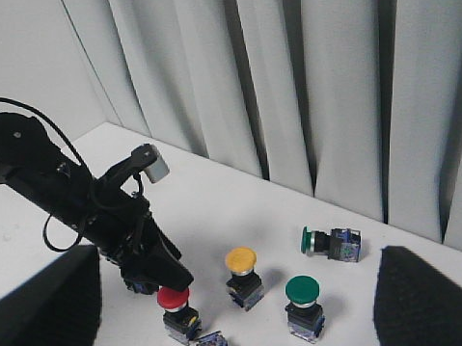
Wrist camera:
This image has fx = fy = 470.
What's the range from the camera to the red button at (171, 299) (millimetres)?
539 mm.

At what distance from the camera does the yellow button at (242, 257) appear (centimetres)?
57.0 cm.

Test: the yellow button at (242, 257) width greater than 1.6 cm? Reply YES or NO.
YES.

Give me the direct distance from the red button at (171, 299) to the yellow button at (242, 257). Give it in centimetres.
9.6 cm.

